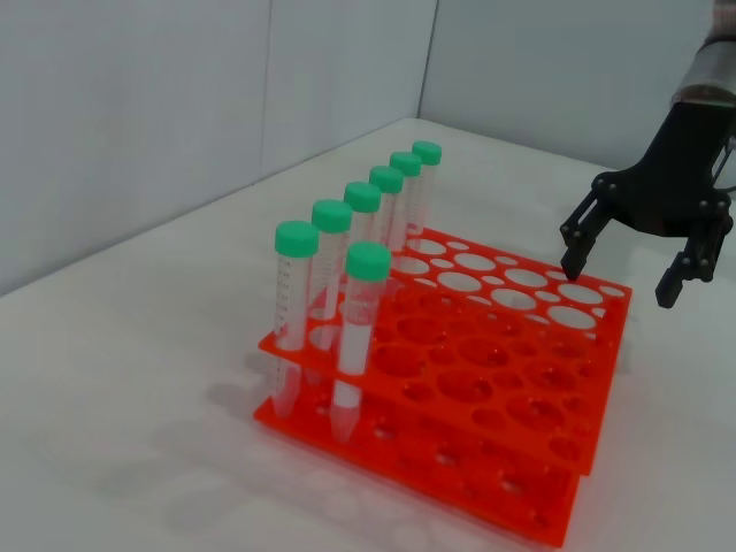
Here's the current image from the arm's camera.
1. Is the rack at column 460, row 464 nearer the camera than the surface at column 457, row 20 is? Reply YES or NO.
YES.
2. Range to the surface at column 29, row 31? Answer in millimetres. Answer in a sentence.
The surface at column 29, row 31 sits about 413 mm away.
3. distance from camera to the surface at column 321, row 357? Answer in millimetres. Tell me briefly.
Somewhere near 355 mm.
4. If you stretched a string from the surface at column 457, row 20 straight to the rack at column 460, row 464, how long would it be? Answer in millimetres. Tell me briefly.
~689 mm
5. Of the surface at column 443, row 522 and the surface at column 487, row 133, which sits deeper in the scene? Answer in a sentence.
I think the surface at column 487, row 133.
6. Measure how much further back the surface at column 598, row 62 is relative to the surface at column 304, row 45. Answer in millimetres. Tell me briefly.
About 180 mm further away.
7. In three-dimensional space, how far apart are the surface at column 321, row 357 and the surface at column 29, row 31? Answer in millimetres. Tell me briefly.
Roughly 259 mm.
